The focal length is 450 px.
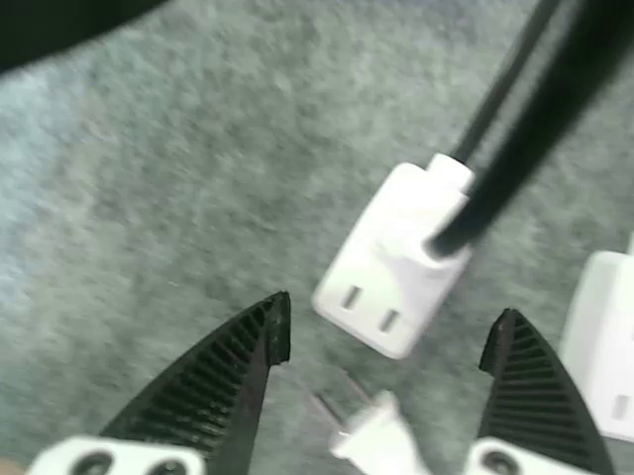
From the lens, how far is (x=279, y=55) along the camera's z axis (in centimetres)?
14.3

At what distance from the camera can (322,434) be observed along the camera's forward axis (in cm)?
15.7

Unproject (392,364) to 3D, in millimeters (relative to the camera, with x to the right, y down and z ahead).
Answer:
(27, 44, 151)

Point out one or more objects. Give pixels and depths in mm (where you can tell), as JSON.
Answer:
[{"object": "white socket", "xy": [388, 276], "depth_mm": 144}, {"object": "black cable", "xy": [555, 110]}, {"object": "small white plug", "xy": [375, 433], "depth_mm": 144}, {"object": "grey mat", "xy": [150, 178], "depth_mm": 152}]

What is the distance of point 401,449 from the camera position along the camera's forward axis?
14.4cm

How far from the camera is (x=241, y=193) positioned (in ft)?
0.492

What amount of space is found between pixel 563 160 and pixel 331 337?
9.1cm

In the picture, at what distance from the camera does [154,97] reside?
14.9 centimetres

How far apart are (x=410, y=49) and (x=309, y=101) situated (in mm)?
34

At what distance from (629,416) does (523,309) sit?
3.9 cm

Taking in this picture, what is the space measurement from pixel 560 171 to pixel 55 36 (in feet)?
0.550

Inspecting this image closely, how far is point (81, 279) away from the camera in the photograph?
158 mm

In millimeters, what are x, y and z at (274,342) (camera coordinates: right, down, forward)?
(-10, 29, 117)

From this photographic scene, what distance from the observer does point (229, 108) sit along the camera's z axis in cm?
14.7

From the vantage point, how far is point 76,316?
160mm
